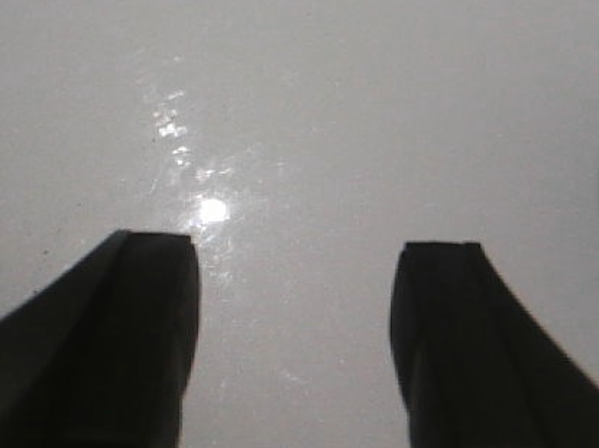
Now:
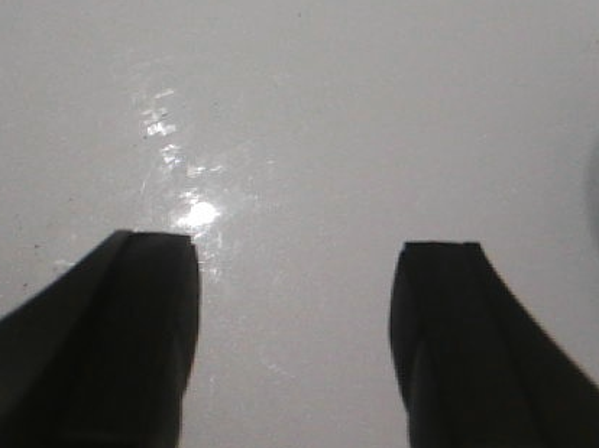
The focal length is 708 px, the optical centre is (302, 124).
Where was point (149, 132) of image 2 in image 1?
[160, 134]
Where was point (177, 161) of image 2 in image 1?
[186, 163]
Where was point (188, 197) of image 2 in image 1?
[198, 200]
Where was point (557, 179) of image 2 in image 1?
[571, 177]
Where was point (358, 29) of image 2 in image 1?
[366, 26]
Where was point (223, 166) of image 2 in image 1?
[232, 169]
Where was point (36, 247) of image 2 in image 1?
[46, 253]
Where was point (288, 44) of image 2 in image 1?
[296, 42]
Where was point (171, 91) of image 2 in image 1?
[179, 93]
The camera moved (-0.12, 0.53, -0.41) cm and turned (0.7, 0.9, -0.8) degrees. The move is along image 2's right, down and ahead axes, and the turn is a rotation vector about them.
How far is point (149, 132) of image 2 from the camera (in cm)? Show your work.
Same point in image 1: (160, 134)
Lens distortion: small
With the camera's turn undone = (160, 134) rotated by (-0.7, -0.9, 0.8) degrees = (148, 141)
Shift in y = 141 - 132 = 9 px, too small to triangulate
Depth ≈ 40.0 cm
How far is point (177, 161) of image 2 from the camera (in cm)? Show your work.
Same point in image 1: (186, 163)
Lens distortion: small
With the camera's turn undone = (186, 163) rotated by (-0.7, -0.9, 0.8) degrees = (174, 170)
Shift in y = 170 - 161 = 9 px, too small to triangulate
Depth ≈ 38.9 cm
